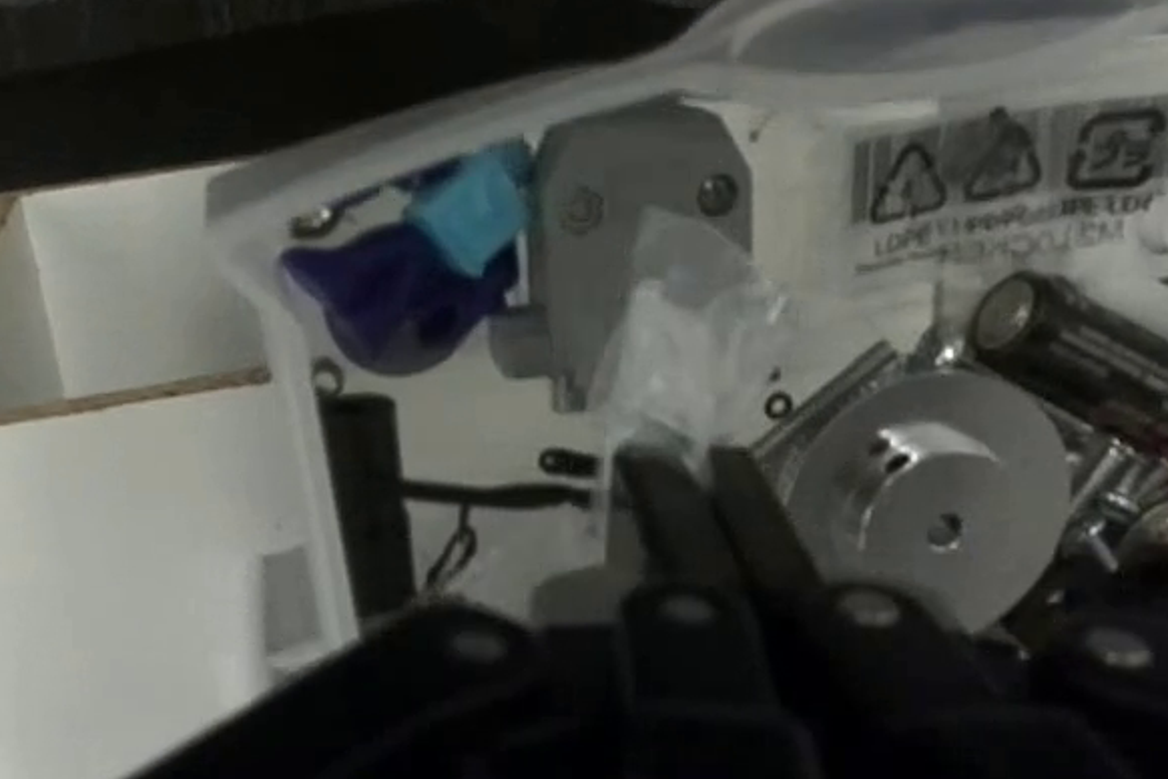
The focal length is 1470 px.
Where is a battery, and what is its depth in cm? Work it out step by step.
Location: (1058, 346)
Endpoints: (1103, 429), (1155, 334)
Apparent size = sqrt((1155 - 1103)^2 + (429 - 334)^2) = 108 px
True size ≈ 1.5 cm
Depth = focal length * true size / apparent size = 1470 * 1.5 / 108 = 20.4 cm
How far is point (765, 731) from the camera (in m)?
0.101
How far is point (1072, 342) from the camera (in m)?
0.209
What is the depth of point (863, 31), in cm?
15.9
